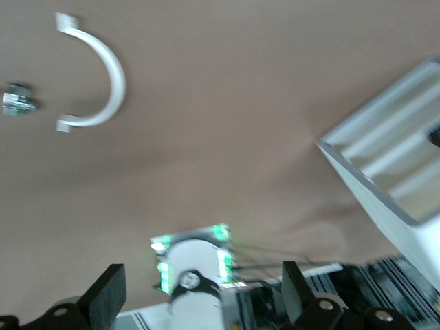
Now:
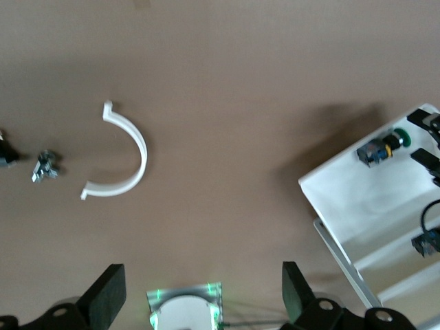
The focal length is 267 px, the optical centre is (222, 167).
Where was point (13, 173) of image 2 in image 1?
out of view
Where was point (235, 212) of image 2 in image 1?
[228, 138]
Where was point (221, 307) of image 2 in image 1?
[229, 251]
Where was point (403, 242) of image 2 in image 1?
[416, 138]
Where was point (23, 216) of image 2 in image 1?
[9, 159]
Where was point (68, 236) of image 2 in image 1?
[58, 179]
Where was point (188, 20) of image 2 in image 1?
out of view
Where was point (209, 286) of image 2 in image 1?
[214, 229]
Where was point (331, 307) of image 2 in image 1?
on the gripper
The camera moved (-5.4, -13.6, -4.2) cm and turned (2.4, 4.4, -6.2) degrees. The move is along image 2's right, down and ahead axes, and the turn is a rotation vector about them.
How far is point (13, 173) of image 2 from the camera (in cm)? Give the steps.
Match in image 1: out of view, so can't triangulate
Depth ≈ 47.5 cm
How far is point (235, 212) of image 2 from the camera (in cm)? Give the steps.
Match in image 1: (228, 138)
Lens distortion: small
Corrected for the turn = (228, 138) rotated by (-2.4, -4.4, 6.2) degrees = (210, 149)
Shift in y = 149 − 212 = -63 px
Pixels from centre = 149 − 167 = -18 px
Depth = (focal length × move down − pixels from centre × move ahead) / shift = (267 × (-13.6) − (-18) × (-4.2)) / (-63) = (-3631.2 − 75.6) / (-63) = -3706.8 / (-63) = 58.8 cm
